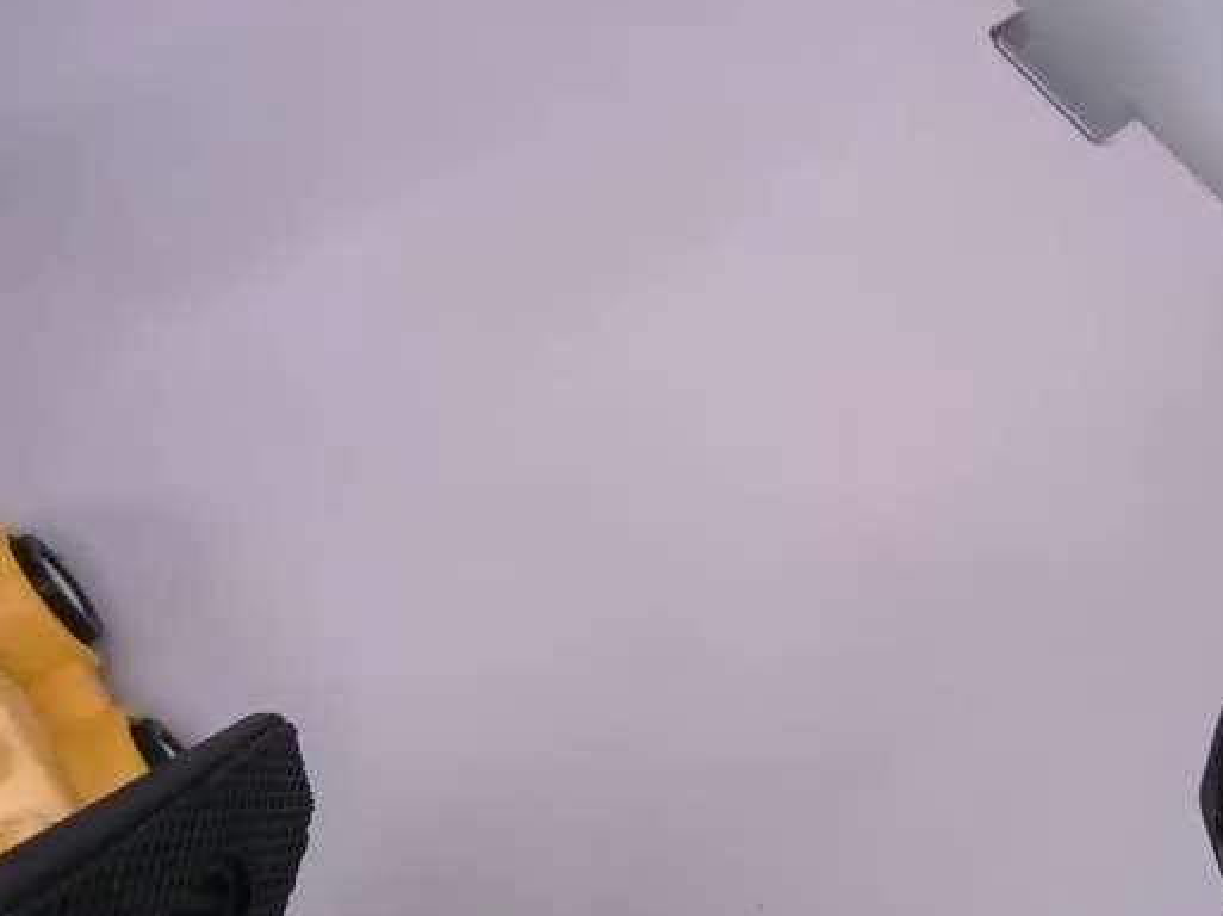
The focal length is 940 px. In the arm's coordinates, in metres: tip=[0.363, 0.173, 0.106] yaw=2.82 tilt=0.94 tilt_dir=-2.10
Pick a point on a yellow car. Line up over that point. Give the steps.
Yellow car: pixel (63, 743)
Spot straight below the gripper: (584, 830)
Offset right in the picture ~ -0.104 m
Offset up in the picture ~ 0.013 m
Picture right, in the arm's axes = (cos(yaw), sin(yaw)) = (cos(2.82), sin(2.82)) = (-0.949, 0.316)
Picture up, in the arm's axes = (-sin(yaw), cos(yaw)) = (-0.316, -0.949)
Move = offset right * picture right + offset up * picture up = -0.104 * (-0.949, 0.316) + 0.013 * (-0.316, -0.949) = (0.095, -0.045) m
Goal = tip + move = (0.363, 0.173) + (0.095, -0.045) = (0.458, 0.128) m
Distance to move = sqrt(0.095**2 + (-0.045)**2) = 0.105 m
Lined up to begin with (within 0.02 m)? 0.105 >= 0.02, so no
